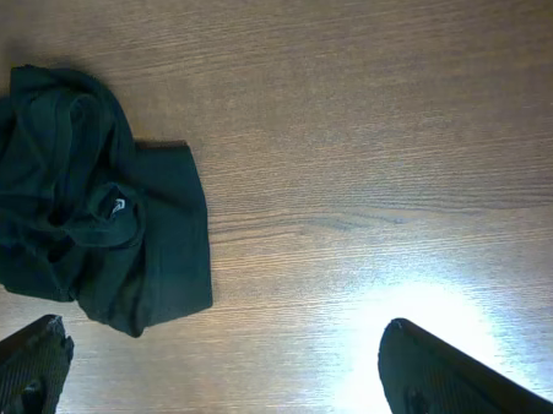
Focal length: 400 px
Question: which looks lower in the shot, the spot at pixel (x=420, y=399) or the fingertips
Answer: The spot at pixel (x=420, y=399)

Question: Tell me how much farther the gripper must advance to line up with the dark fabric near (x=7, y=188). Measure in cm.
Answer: 27.3

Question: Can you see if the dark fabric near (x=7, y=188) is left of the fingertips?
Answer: Yes

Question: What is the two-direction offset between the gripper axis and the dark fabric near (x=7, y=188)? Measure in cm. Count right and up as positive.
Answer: -20.8, -8.2

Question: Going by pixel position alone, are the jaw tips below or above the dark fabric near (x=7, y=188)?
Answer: Below

